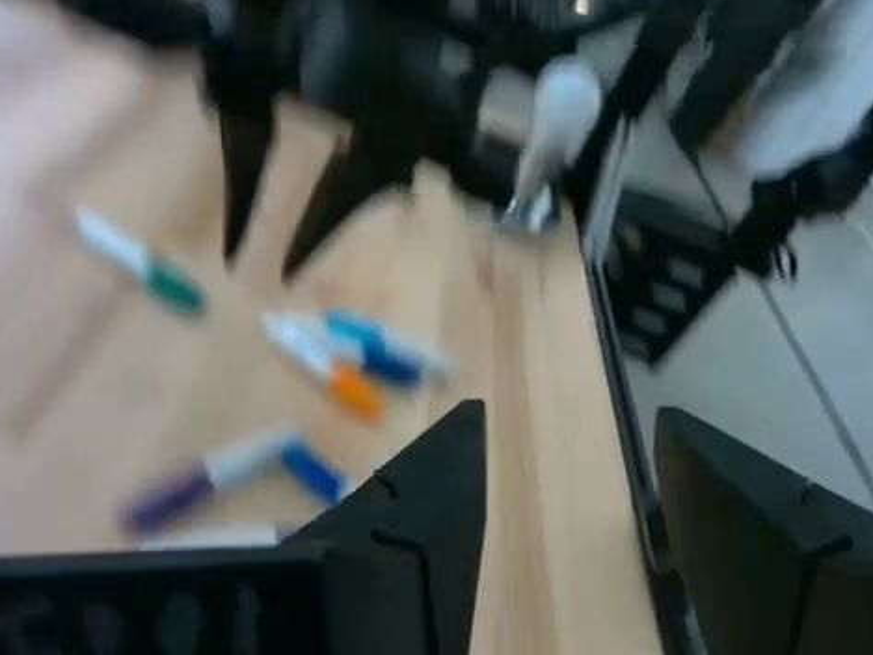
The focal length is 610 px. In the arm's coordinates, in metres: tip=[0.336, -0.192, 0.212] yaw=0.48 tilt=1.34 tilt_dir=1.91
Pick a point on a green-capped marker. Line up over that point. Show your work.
Green-capped marker: at (170, 283)
Going straight down, the gripper lands: below the image
Gap right in the image ≈ -0.139 m
Gap up in the image ≈ 0.221 m
Image right, in the arm's axes = (cos(yaw), sin(yaw)) = (cos(0.48), sin(0.48)) = (0.887, 0.462)
Image up, in the arm's axes = (-sin(yaw), cos(yaw)) = (-0.462, 0.887)
Move = gap right × image right + gap up × image up = -0.139 × (0.887, 0.462) + 0.221 × (-0.462, 0.887) = (-0.225, 0.132) m
Target = tip + move = (0.336, -0.192) + (-0.225, 0.132) = (0.111, -0.060) m
Distance to move = √((-0.225)² + 0.132²) = 0.261 m
Lined up already (within 0.02 m)? 0.261 ≥ 0.02, so no
